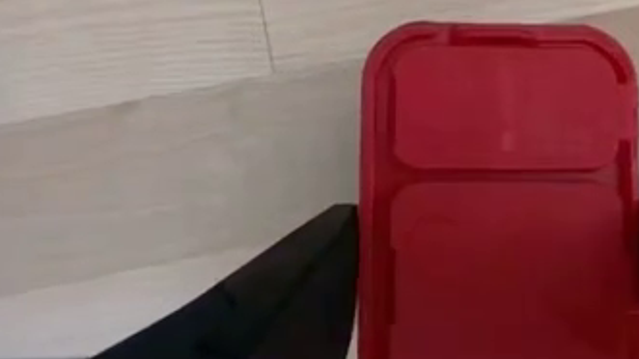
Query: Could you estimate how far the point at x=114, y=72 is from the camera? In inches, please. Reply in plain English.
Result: The camera is separated from the point at x=114, y=72 by 7.3 inches.
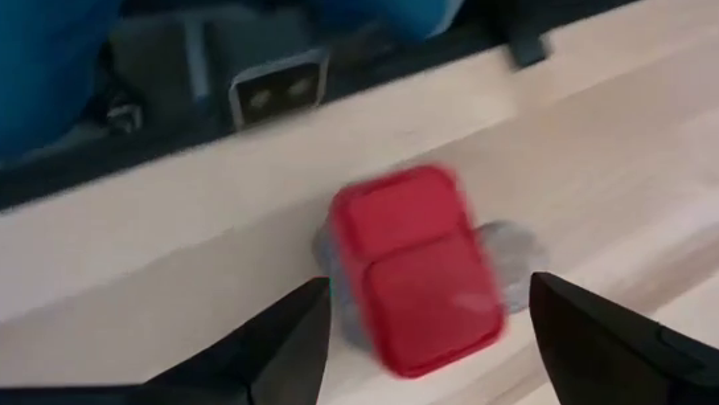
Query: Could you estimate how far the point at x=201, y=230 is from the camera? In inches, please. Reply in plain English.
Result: The camera is separated from the point at x=201, y=230 by 8.0 inches.
